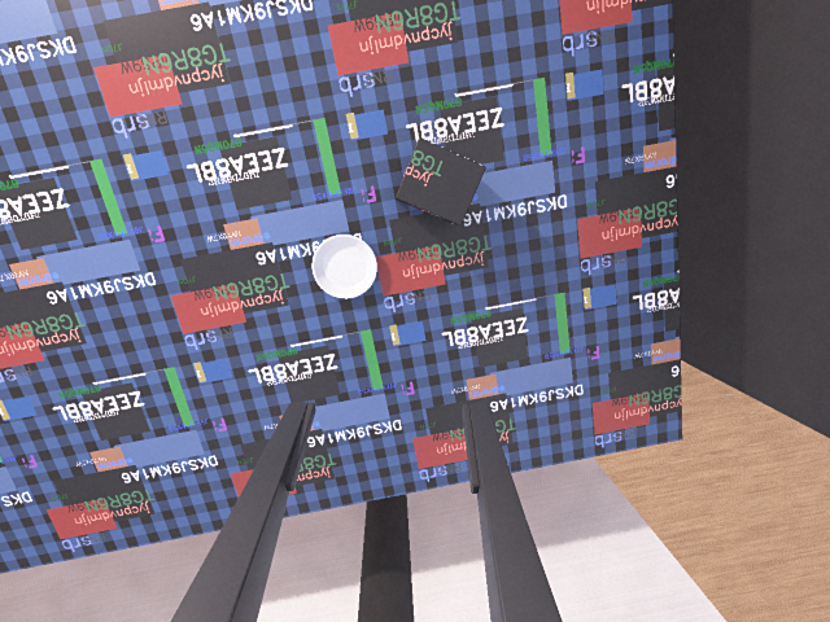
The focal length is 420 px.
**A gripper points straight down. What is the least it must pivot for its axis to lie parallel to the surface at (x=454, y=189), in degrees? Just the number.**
90

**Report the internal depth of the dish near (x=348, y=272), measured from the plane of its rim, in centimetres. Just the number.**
0.8

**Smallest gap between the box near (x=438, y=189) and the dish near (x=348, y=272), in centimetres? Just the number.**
5.2

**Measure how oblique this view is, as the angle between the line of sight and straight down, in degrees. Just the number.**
14

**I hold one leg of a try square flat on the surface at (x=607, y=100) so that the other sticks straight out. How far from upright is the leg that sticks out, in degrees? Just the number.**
0

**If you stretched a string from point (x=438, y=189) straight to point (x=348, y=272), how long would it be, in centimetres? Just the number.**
13.3

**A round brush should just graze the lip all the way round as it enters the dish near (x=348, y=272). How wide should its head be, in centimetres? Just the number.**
6.2

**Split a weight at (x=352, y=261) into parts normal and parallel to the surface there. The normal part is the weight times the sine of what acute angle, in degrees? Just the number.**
90

